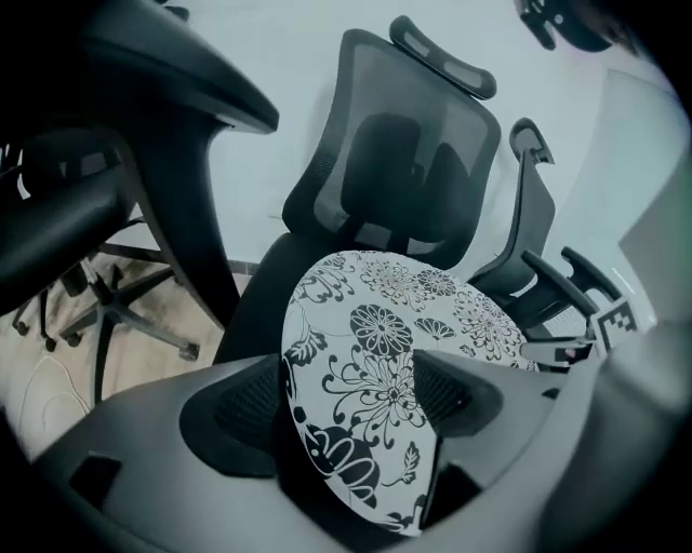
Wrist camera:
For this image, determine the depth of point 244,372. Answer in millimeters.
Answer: 57 millimeters
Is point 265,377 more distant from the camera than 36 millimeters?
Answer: Yes
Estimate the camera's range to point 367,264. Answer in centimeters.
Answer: 25.6 centimeters
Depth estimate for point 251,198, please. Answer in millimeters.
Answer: 503 millimeters
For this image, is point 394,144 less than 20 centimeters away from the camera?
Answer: No
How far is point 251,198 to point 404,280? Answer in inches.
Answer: 22.6 inches
